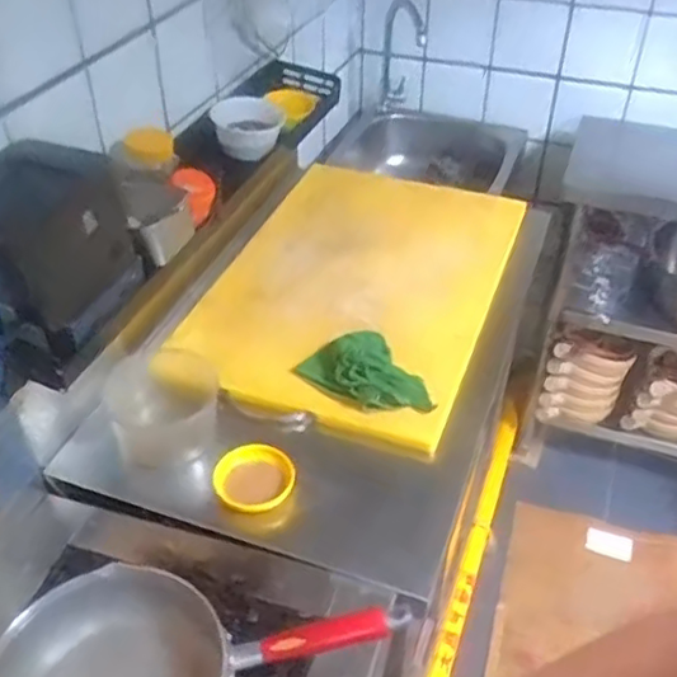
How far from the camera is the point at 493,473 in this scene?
1668 mm

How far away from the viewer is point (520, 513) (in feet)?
5.645

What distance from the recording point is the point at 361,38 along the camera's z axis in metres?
1.583

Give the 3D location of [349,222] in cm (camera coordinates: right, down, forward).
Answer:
(1.7, -17.2, 115.2)

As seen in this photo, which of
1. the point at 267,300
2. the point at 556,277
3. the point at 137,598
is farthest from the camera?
the point at 556,277

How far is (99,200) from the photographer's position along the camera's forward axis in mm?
824

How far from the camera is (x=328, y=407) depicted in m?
0.956

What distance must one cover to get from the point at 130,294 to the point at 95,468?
218 mm

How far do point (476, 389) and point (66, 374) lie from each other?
100.0 centimetres

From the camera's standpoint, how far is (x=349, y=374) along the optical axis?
962 mm

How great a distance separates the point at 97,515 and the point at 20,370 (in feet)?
0.584

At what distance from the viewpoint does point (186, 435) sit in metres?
0.918

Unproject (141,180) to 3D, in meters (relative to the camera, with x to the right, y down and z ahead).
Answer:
(-0.247, -0.197, 0.969)

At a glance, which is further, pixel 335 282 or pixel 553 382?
pixel 553 382

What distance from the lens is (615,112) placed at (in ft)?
4.855

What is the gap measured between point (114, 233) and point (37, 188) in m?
0.118

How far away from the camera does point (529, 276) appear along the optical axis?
1522 mm

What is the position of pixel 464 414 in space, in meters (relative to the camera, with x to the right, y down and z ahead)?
(0.263, 0.160, 1.620)

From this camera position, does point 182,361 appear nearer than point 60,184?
No

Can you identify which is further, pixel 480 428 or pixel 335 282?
pixel 480 428

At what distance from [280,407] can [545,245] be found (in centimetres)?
73.8

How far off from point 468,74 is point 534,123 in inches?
7.92

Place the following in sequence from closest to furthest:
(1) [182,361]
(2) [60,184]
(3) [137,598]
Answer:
(3) [137,598], (2) [60,184], (1) [182,361]
